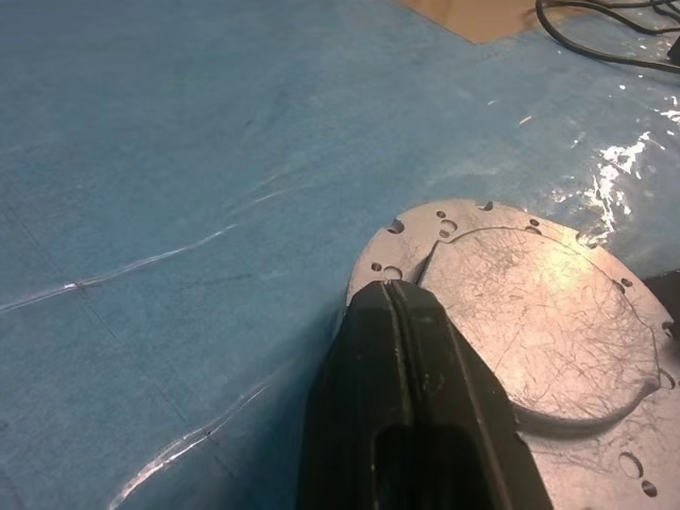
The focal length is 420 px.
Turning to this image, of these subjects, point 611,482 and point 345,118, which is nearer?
point 611,482

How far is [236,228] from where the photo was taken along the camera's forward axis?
14.8 cm

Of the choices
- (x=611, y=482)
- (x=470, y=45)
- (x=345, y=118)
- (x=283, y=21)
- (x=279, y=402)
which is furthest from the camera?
(x=470, y=45)

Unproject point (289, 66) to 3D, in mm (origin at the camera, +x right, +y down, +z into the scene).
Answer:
(-29, -106, 230)

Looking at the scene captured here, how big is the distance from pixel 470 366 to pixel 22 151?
0.557ft

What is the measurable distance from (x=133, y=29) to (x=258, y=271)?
0.173m

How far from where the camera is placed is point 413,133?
0.705 feet

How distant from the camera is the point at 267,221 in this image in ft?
0.504

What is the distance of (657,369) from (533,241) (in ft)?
0.151

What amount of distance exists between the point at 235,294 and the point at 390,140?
11.7cm

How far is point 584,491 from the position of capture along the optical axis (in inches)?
3.43

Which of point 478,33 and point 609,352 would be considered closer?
point 609,352

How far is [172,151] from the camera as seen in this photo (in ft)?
0.546

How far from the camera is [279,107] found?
0.202m

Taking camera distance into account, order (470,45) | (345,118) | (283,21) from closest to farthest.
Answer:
(345,118) < (283,21) < (470,45)

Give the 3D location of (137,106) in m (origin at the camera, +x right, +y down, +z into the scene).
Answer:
(-0.089, -0.066, 0.180)

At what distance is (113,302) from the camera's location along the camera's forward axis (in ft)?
0.400

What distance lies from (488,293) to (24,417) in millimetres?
119

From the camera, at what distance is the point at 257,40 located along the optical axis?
0.242 meters

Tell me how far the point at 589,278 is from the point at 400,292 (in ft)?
0.233

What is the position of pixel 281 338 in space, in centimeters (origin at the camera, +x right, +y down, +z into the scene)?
(-1.8, 2.5, 12.6)

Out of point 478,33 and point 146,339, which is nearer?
point 146,339

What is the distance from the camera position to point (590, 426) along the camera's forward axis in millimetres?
94
